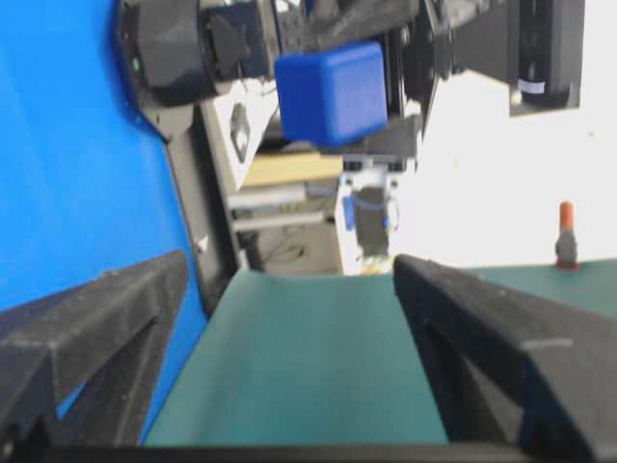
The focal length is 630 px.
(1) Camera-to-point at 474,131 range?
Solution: approx. 327.1 cm
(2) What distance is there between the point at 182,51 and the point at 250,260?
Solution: approx. 257.3 cm
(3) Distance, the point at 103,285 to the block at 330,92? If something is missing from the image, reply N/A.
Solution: approx. 18.3 cm
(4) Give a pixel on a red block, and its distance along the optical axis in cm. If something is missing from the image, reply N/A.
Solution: N/A
